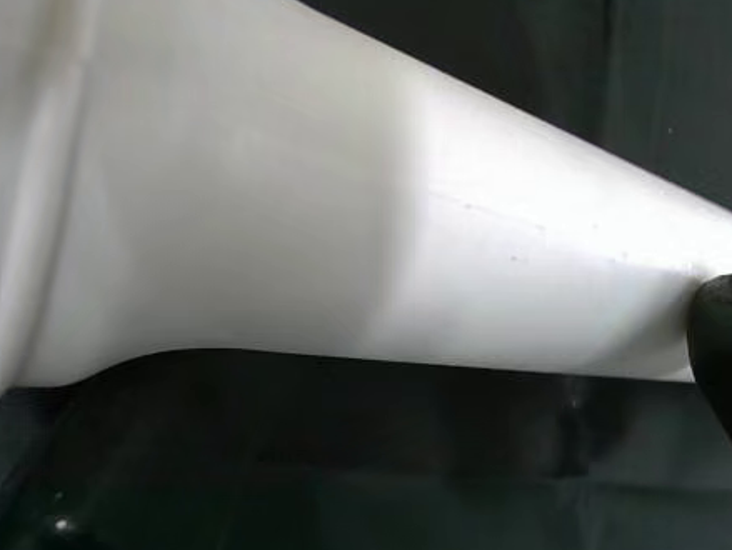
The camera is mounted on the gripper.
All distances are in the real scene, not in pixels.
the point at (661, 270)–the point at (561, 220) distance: 2.0 centimetres.
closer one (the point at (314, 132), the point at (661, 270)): The point at (314, 132).
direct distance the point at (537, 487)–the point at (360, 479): 4.4 centimetres.
